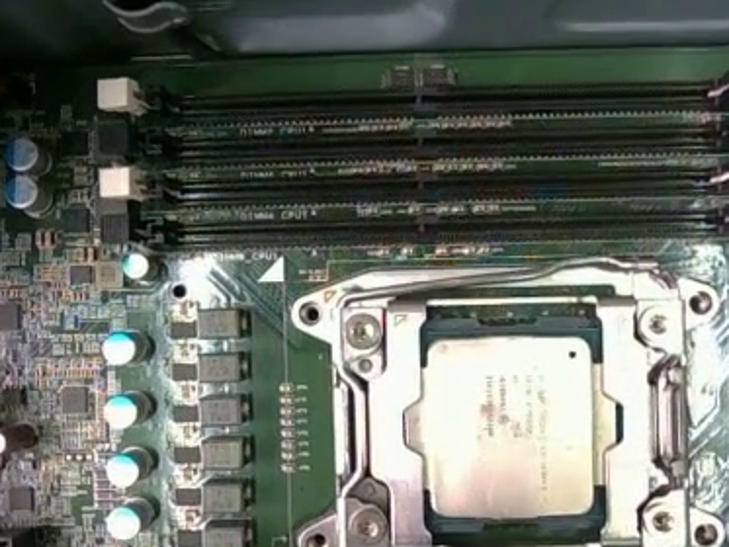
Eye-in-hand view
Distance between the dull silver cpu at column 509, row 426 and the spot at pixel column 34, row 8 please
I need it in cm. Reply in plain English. roughly 13.8 cm
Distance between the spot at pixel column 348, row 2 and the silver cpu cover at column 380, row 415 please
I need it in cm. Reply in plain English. roughly 9.4 cm
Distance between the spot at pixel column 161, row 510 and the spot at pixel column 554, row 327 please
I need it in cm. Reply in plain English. roughly 10.5 cm
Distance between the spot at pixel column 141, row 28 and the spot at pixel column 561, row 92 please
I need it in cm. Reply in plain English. roughly 9.8 cm
